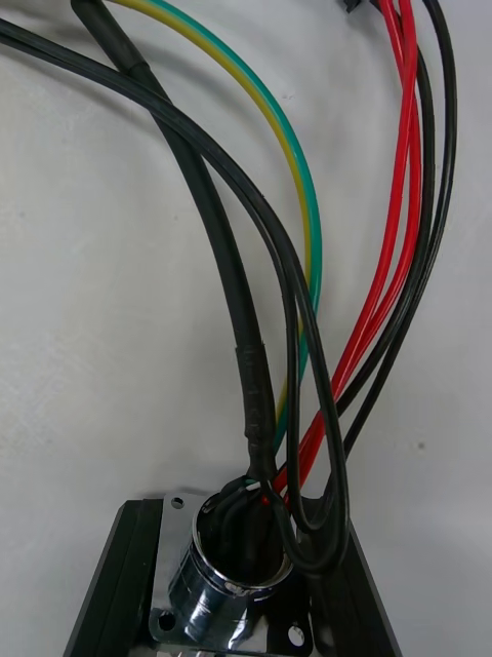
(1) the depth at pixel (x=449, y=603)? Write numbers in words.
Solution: Twelve centimetres.
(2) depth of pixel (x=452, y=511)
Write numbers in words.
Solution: Twelve centimetres.
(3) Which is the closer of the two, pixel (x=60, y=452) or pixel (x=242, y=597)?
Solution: Pixel (x=242, y=597).
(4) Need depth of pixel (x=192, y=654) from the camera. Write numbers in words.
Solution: Eight centimetres.
